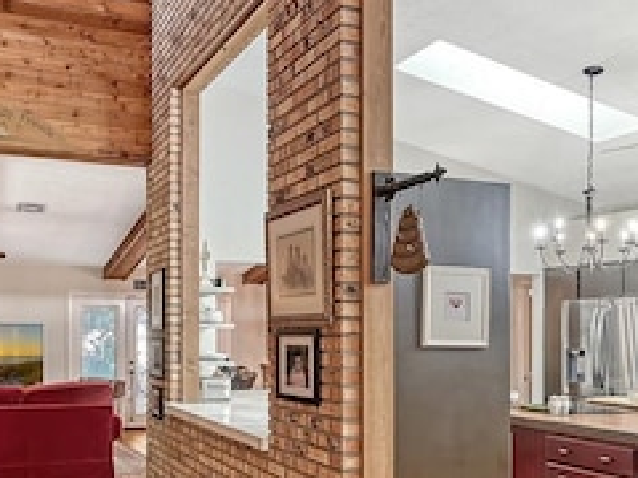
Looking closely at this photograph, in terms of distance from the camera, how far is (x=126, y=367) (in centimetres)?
1091

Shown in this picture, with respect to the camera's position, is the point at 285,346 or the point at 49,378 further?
the point at 49,378

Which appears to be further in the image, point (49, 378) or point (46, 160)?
point (49, 378)

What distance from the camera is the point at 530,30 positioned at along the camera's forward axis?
547 centimetres

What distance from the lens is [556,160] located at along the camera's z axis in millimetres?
7489

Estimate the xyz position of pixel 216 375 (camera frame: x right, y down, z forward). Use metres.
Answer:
(-0.72, 0.95, 5.10)

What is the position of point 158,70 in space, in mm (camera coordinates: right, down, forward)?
(-1177, -1196, 5504)

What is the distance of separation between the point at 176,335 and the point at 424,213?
242cm

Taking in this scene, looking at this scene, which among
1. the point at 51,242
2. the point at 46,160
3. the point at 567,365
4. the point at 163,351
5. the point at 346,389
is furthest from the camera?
the point at 51,242

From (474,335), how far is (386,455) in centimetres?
62

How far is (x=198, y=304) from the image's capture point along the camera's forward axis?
5030 mm

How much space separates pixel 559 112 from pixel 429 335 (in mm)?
4386

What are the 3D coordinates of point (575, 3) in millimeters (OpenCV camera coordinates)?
(1527, -1403, 4997)

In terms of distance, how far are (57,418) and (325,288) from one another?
155 inches

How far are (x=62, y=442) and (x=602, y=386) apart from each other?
197 inches

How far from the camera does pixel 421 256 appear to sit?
8.90 ft

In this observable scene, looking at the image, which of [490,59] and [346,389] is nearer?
[346,389]

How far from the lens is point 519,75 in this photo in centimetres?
650

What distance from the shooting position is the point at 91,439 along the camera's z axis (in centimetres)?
605

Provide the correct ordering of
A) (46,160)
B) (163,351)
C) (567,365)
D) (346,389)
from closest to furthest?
(346,389) < (163,351) < (46,160) < (567,365)

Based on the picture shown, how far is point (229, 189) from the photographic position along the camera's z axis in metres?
7.02

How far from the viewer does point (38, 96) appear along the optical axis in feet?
18.0

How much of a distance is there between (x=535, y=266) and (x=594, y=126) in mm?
2028
